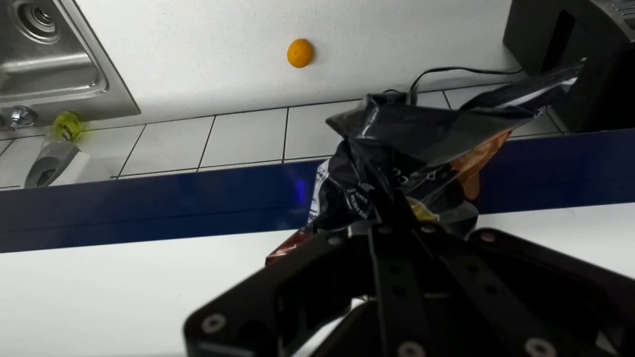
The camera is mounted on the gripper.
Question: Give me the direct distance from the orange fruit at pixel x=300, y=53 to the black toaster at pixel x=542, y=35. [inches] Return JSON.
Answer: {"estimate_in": 19.2}

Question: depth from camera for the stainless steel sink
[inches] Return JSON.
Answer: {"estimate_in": 37.1}

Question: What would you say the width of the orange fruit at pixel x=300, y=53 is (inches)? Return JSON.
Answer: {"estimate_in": 2.4}

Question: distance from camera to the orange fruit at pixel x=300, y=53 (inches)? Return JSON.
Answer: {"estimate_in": 32.7}

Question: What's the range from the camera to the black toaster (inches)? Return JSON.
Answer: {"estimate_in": 26.5}

